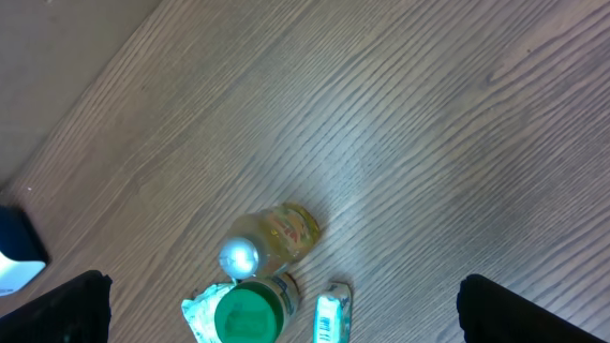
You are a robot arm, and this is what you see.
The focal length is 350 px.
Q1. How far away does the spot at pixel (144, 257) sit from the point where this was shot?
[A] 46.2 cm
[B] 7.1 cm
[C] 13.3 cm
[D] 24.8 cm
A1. [A]

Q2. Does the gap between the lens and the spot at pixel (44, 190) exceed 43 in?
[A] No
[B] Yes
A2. [A]

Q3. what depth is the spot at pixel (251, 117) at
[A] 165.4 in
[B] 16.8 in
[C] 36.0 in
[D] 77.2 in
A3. [B]

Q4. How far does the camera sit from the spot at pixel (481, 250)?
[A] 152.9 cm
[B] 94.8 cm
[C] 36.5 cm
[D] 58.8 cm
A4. [C]

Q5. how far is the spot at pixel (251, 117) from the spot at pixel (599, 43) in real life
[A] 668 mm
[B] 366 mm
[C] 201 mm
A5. [B]

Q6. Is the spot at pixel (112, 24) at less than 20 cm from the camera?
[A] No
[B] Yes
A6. [A]

